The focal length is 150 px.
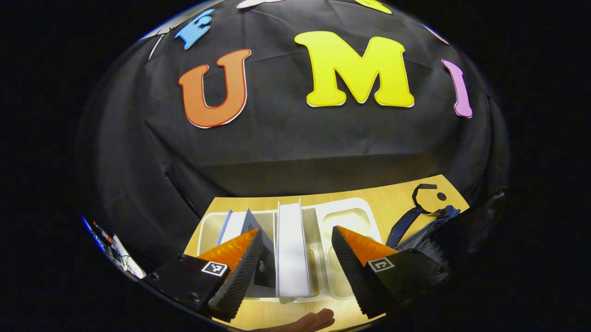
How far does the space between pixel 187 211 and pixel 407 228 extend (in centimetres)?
94.2

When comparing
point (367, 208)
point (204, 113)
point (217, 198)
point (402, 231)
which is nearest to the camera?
point (367, 208)

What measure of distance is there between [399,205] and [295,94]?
53.0cm

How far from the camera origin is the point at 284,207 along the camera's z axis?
20.5 centimetres

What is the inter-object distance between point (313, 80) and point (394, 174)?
0.462 meters

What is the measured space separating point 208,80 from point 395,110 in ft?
1.953

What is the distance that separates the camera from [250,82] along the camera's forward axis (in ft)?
1.089

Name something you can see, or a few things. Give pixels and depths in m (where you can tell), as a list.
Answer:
- bookshelf [351, 216]: 0.241 m
- bag [429, 239]
- white book [292, 249]: 0.137 m

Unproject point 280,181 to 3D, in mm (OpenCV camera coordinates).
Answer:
(-49, 54, 506)

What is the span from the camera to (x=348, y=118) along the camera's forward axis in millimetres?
367

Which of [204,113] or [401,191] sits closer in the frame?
[204,113]

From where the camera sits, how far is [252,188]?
540 mm

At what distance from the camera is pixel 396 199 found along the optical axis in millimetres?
431

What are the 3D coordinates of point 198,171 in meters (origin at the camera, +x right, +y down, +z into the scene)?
(-0.398, 0.017, 0.508)

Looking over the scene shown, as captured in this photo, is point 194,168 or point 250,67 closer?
point 250,67

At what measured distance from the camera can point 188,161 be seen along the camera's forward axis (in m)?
0.479

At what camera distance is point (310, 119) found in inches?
15.00

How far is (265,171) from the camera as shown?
1.584 ft
